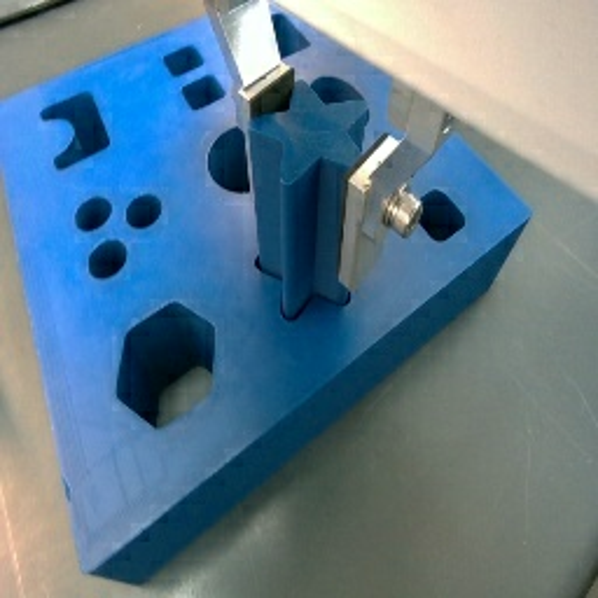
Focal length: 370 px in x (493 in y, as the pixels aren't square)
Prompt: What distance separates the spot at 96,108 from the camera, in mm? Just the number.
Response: 229

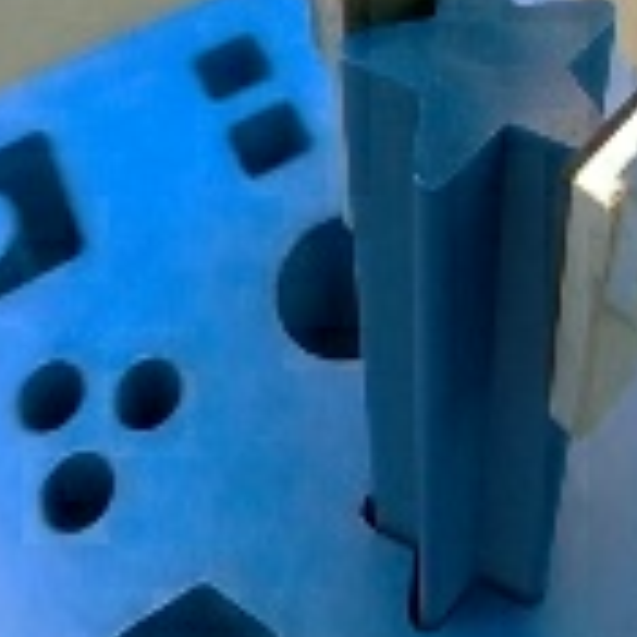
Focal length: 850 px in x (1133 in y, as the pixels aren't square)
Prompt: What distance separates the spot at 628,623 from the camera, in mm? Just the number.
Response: 181

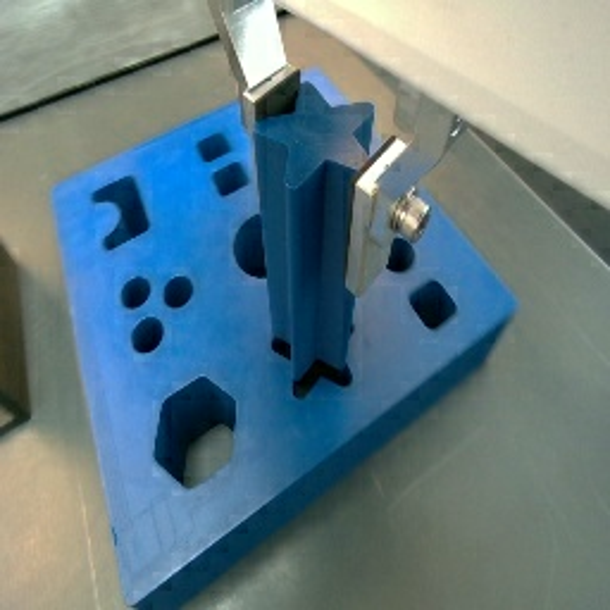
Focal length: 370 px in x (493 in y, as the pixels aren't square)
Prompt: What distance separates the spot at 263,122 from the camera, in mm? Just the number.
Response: 125

